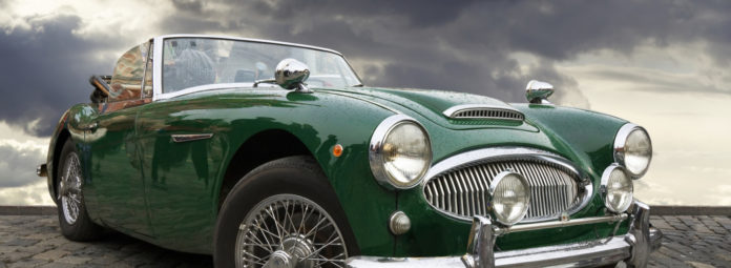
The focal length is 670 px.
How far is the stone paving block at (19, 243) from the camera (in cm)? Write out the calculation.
Edges: (2, 244), (40, 240)
Physical size ≈ 31.0 cm
Apparent size = √((40 − 2)² + (244 − 240)²) = 38 px
Distance = focal length × physical size ÷ apparent size = 670 × 31.0 ÷ 38 = 546.6 cm
